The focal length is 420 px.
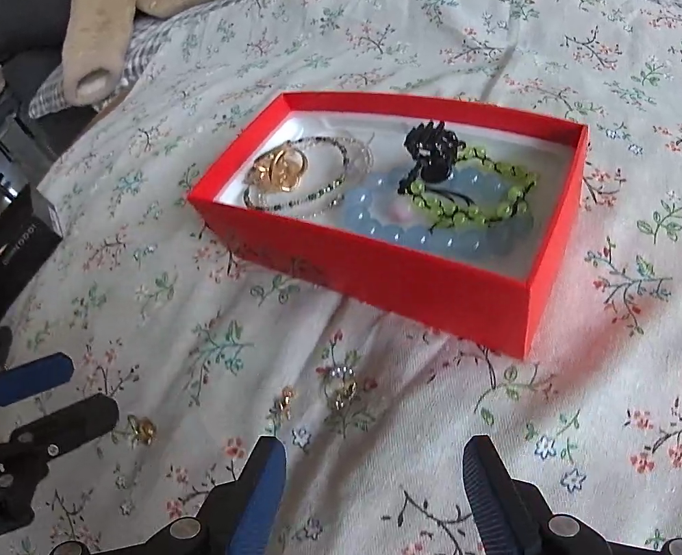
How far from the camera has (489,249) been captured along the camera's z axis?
0.150 meters

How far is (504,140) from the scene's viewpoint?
0.179 meters

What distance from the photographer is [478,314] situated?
15.1 centimetres

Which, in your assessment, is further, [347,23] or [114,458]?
[347,23]

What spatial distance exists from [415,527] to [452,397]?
0.178ft

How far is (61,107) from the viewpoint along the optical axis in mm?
912

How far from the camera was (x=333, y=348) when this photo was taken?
200 mm

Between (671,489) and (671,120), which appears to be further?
(671,120)

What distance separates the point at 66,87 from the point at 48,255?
1.807ft

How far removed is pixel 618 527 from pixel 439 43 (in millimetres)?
411

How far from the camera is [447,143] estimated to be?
0.163 m

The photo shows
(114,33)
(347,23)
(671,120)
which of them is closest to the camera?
(671,120)

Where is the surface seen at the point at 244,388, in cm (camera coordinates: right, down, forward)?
(-4.9, 5.4, 20.1)

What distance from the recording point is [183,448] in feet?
0.625

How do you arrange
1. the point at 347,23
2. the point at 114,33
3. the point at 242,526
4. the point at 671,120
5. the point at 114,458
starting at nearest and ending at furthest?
the point at 242,526 < the point at 114,458 < the point at 671,120 < the point at 347,23 < the point at 114,33

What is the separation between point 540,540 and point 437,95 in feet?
0.952

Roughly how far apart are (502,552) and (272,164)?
0.192 m

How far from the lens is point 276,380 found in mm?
199

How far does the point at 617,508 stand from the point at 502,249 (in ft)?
0.361

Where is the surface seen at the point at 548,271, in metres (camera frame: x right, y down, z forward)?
(0.079, -0.004, 0.147)

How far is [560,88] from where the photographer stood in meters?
0.263

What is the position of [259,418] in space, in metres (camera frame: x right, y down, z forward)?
(-0.040, 0.066, 0.190)

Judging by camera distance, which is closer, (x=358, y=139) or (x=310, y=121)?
(x=358, y=139)
